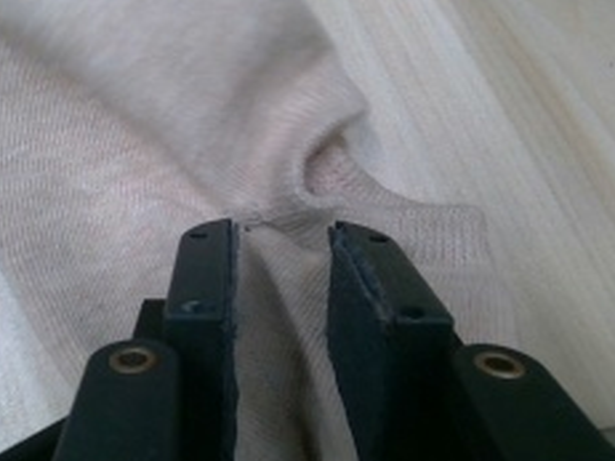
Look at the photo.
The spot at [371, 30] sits 14.0 centimetres from the camera.
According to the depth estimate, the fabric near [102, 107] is 11.0 centimetres from the camera.
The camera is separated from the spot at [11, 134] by 10.3 centimetres.
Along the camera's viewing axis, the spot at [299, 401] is 9.4 centimetres out.
